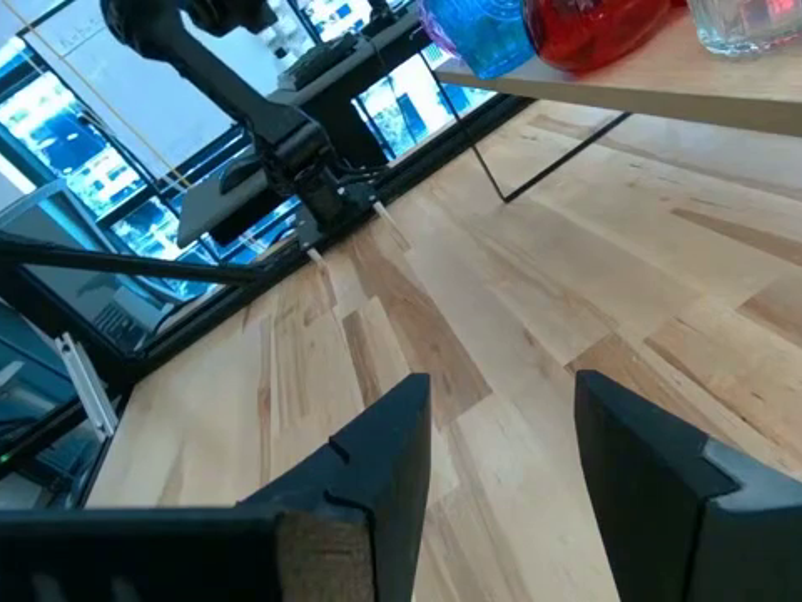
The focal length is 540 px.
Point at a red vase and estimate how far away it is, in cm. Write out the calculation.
Pixel: (585, 32)
Opposite edges: (530, 35), (650, 35)
Apparent size = 650 - 530 = 120 px
Actual size: about 5.5 cm
Depth = focal length * actual size / apparent size = 540 * 5.5 / 120 = 24.8 cm
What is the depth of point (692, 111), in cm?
18.9
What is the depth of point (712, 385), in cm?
27.1
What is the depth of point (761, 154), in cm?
39.1
